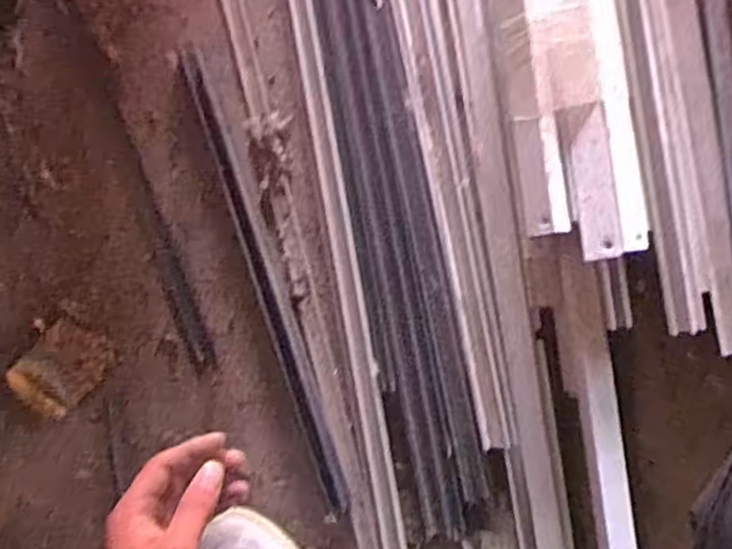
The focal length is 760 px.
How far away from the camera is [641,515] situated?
73.9 centimetres

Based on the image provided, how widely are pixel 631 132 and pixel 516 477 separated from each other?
13.16 inches

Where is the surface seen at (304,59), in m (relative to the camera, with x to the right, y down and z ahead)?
(-0.059, -0.208, 0.737)

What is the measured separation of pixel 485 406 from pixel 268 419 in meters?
0.21

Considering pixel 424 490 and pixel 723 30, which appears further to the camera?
pixel 424 490

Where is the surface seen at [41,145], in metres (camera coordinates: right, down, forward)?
(-0.323, -0.128, 0.772)

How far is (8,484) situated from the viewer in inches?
29.15

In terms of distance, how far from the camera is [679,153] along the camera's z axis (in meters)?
0.64

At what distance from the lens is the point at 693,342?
2.415 feet

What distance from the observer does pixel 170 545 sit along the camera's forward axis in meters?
0.52

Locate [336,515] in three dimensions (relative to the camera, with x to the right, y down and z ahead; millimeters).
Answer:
(-29, 235, 741)

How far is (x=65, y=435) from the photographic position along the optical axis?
765 millimetres

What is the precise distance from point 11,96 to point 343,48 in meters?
0.34

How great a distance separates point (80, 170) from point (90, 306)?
0.14 metres

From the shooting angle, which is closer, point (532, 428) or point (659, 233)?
point (659, 233)

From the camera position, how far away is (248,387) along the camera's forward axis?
30.20 inches

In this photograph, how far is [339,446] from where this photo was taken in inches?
29.34

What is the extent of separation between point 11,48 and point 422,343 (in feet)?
1.64

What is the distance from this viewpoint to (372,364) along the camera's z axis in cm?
73.1

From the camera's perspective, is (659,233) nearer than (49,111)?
Yes

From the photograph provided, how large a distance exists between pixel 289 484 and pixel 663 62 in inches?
20.84
